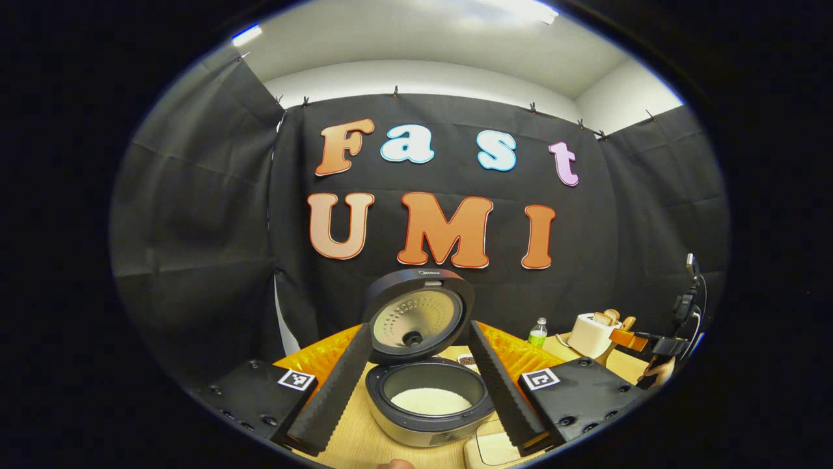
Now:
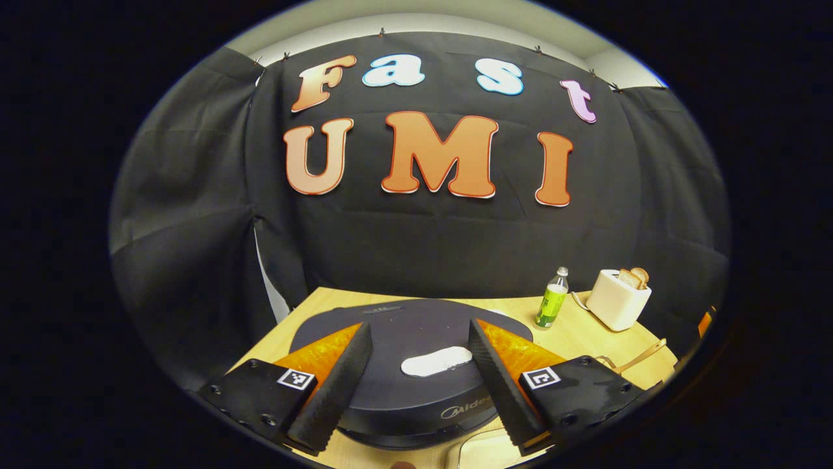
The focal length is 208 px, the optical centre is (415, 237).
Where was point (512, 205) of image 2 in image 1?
[502, 271]
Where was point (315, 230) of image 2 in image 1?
[335, 288]
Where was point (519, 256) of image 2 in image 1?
[508, 311]
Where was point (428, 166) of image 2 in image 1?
[435, 243]
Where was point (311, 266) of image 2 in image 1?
[326, 318]
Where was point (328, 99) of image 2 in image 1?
[350, 168]
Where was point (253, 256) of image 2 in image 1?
[272, 304]
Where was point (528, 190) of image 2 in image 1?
[515, 258]
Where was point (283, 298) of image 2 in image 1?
[296, 339]
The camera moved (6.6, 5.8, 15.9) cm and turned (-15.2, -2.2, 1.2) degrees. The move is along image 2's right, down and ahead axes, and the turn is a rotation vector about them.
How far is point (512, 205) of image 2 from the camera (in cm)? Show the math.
In image 1: (502, 271)
Lens distortion: too large to triangulate
Depth by eye ≈ 62.3 cm
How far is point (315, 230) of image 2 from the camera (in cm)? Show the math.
In image 1: (335, 288)
Lens distortion: too large to triangulate
Depth by eye ≈ 73.0 cm
